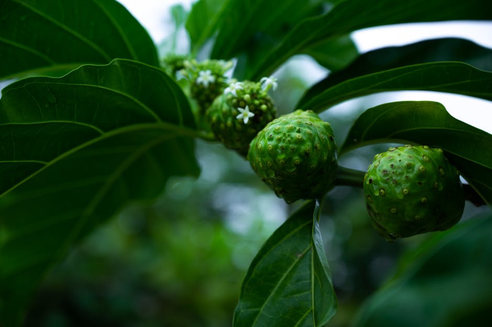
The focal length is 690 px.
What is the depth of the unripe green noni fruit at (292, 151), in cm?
30.4
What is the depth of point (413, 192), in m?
0.29
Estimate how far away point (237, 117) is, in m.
0.35
